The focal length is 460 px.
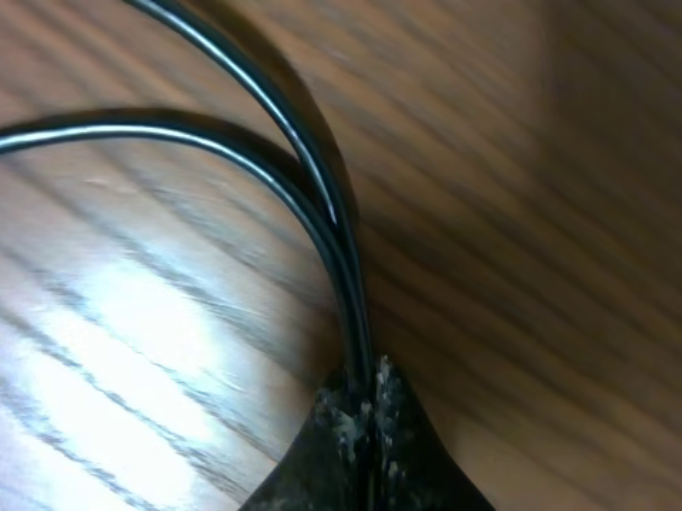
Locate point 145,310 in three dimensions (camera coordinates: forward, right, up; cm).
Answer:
(9.5, -4.0, -1.1)

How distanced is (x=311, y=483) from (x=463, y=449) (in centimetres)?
5.3

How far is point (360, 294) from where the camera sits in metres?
0.089

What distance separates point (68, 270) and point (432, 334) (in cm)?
7.5

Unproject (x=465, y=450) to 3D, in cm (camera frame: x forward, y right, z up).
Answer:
(10.2, 2.8, -4.4)

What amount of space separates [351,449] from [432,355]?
32 mm

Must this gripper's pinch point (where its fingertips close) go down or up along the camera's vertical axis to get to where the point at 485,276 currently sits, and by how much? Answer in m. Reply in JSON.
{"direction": "up", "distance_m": 0.030}

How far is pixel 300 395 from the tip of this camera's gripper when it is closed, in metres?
0.013

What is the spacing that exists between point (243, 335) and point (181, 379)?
0.017 meters

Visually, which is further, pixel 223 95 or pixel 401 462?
pixel 223 95

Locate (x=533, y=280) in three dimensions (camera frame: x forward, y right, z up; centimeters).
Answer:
(9.4, 4.0, -0.5)

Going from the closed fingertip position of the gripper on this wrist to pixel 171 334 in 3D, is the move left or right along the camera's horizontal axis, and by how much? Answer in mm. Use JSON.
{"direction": "left", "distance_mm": 38}

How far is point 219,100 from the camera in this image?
0.286ft

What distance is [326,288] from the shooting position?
9.4 centimetres

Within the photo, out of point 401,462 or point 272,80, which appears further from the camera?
point 272,80

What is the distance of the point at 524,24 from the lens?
0.084 meters

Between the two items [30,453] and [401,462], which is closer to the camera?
[401,462]

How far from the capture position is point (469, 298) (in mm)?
95

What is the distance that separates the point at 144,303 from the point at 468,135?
7.3cm

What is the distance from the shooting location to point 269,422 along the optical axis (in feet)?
0.329

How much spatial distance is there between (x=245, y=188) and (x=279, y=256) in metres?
0.015

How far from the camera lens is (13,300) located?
0.311 ft

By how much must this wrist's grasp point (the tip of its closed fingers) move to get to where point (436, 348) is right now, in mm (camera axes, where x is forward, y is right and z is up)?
(2, 17, 15)

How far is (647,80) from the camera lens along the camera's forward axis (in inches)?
3.39

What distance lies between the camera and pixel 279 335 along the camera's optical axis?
0.096 m
